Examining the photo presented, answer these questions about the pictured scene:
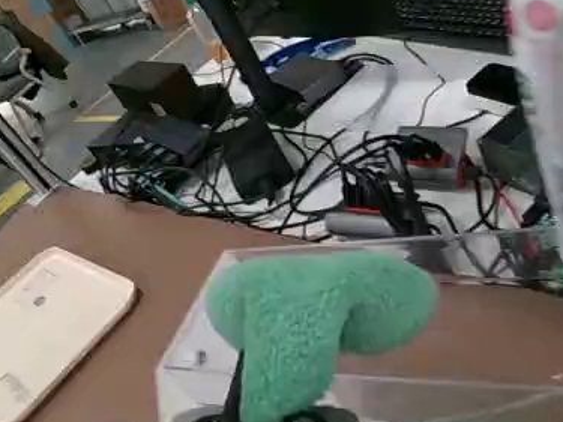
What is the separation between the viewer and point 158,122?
1.023 metres

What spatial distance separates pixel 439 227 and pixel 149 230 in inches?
17.66

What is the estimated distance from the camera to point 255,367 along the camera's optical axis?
5.25 inches

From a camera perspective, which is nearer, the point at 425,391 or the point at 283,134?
the point at 425,391

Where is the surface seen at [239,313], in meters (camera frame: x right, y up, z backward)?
(-0.010, -0.025, -0.146)

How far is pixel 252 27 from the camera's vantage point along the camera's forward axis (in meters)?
0.963

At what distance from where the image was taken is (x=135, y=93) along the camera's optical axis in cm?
108.0

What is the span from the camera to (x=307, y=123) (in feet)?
2.924

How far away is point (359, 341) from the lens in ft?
0.489

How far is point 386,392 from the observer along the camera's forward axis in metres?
0.235

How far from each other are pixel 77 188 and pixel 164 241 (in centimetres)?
37.8

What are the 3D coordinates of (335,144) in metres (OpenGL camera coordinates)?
(0.076, 0.093, -0.806)

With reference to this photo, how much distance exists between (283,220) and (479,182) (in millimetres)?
244

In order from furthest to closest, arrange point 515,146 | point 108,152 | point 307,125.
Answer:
point 108,152, point 307,125, point 515,146

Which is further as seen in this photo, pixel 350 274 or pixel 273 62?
pixel 273 62

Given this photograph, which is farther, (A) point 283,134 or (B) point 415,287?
(A) point 283,134

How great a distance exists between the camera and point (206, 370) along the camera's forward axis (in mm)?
300

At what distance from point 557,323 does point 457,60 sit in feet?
1.622

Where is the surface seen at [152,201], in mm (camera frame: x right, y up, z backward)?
(-203, 15, -933)

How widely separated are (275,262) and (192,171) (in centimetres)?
75.0

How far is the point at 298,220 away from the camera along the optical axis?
2.336 feet

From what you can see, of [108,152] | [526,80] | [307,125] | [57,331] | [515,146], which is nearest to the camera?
[526,80]

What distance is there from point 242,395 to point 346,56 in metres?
0.927
